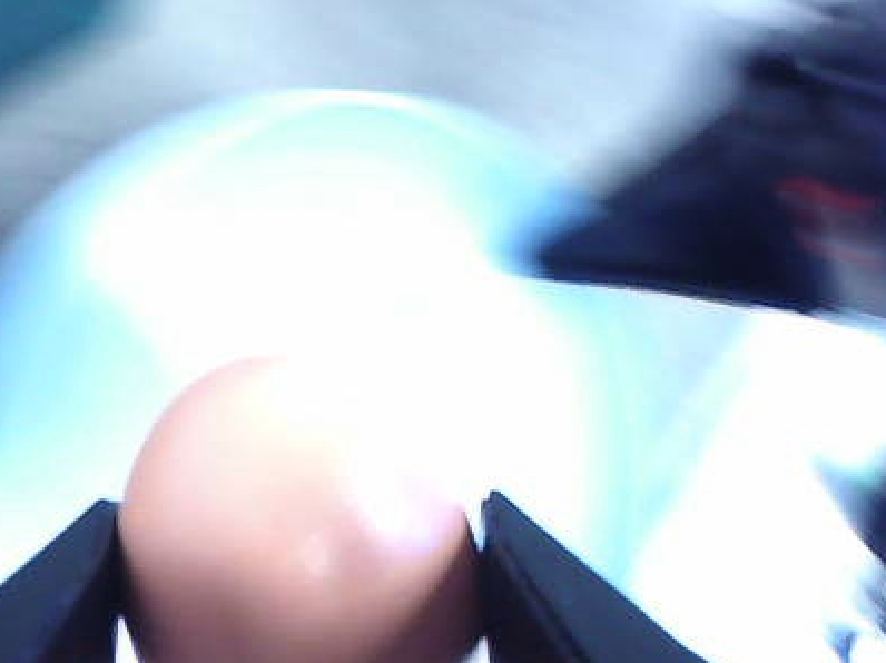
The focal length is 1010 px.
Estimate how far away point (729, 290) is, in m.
0.28
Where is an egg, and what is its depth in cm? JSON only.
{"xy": [303, 597], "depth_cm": 9.8}
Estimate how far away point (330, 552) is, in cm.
10.0
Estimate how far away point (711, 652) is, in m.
0.38
